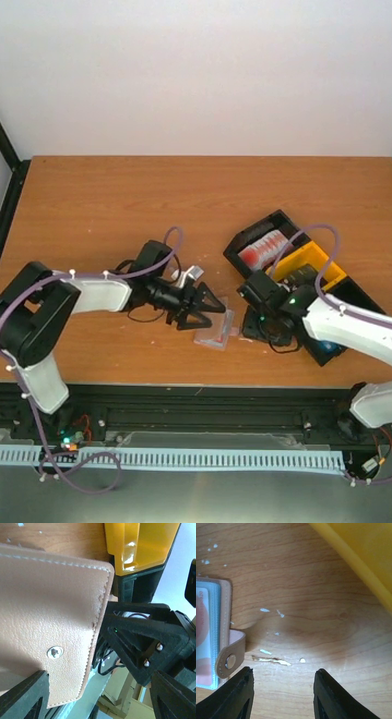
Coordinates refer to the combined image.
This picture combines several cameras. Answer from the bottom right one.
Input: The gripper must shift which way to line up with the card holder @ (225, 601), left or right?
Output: left
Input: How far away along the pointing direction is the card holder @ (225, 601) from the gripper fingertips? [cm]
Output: 6
